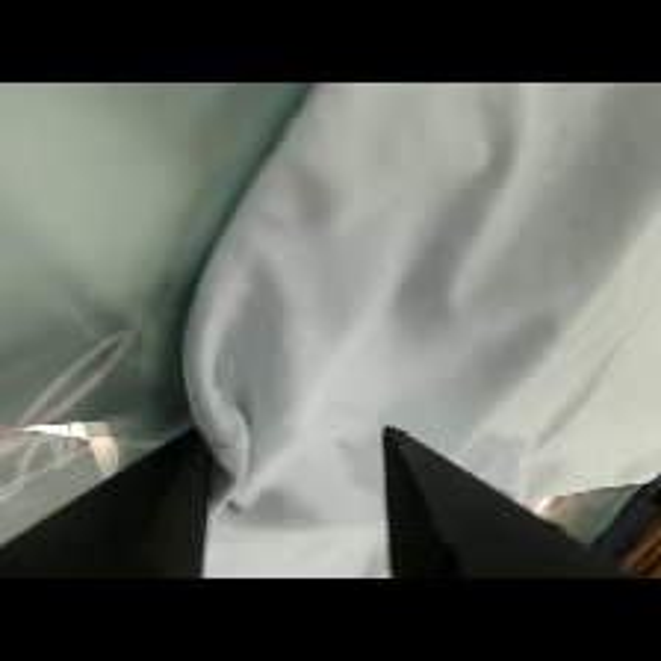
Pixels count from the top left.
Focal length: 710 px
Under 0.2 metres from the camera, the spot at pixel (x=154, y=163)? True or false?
true
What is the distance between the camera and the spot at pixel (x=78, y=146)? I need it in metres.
0.112
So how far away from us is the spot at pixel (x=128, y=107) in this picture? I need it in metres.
0.113
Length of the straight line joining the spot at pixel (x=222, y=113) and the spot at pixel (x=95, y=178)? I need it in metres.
0.025
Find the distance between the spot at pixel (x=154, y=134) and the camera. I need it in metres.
0.119
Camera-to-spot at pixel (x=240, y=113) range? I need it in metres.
0.126
